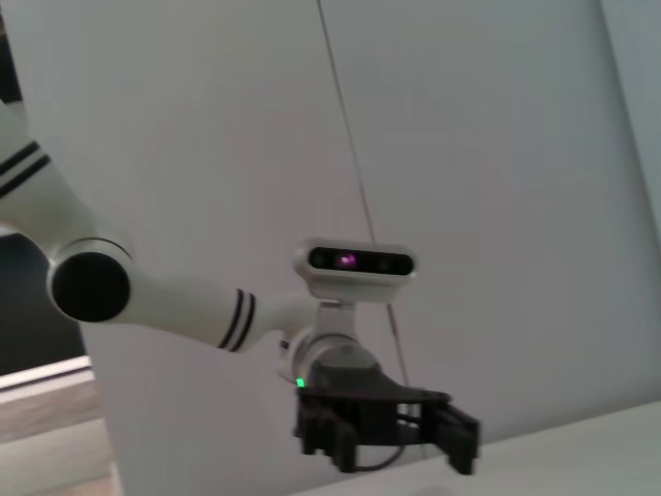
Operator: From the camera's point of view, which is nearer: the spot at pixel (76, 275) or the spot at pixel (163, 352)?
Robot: spot at pixel (76, 275)
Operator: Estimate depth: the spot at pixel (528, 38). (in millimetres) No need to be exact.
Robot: 872
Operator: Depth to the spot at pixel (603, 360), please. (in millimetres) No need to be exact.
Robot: 900
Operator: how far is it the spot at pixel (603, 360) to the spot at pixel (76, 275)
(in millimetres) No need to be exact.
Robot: 731
